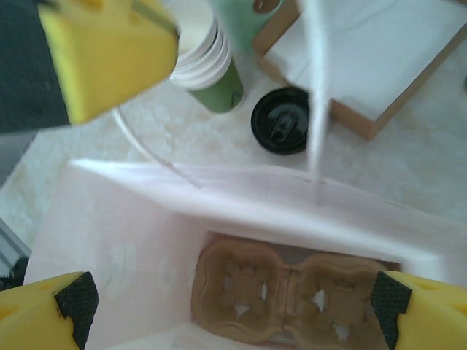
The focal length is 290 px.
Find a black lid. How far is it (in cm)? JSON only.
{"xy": [279, 117], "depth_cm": 39.6}
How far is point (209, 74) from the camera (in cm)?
33.9
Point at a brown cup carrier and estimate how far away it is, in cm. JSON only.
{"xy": [250, 297], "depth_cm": 34.3}
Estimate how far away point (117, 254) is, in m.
0.21
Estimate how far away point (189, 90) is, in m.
0.37
